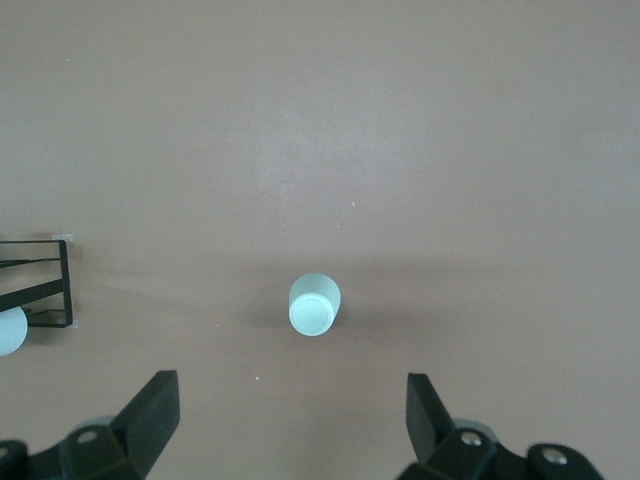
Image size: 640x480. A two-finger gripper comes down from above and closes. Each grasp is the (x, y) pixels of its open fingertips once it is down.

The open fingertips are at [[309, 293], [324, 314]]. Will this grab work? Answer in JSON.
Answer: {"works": false, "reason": "too_narrow"}

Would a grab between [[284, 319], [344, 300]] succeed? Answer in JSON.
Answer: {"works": true}

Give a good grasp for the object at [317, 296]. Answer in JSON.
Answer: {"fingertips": [[285, 298], [343, 310]]}

